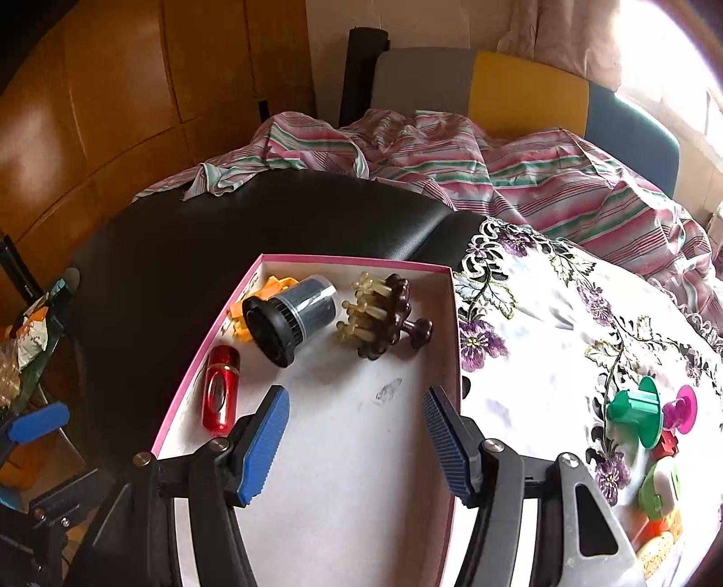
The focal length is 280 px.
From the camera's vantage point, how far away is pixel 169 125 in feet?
2.138

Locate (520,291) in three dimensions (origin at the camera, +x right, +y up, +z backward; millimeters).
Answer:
(177, 26, -259)

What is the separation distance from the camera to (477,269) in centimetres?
27.8

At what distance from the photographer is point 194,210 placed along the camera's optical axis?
0.455 meters

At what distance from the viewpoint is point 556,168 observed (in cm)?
43.8

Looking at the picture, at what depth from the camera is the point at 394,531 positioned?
5.02 inches

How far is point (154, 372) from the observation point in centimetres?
21.8

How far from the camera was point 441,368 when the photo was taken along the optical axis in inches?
7.88

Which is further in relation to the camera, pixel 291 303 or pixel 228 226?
pixel 228 226

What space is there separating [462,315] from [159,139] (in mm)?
1090

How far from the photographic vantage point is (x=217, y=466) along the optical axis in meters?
0.064

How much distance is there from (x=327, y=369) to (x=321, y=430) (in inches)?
1.91

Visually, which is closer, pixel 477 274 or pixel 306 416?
pixel 306 416

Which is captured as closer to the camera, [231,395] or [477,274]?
[231,395]

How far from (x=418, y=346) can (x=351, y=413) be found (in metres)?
0.073

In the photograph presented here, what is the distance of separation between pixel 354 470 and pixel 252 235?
12.83 inches

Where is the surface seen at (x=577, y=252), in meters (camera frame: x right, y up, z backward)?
(0.321, 0.091, -0.299)
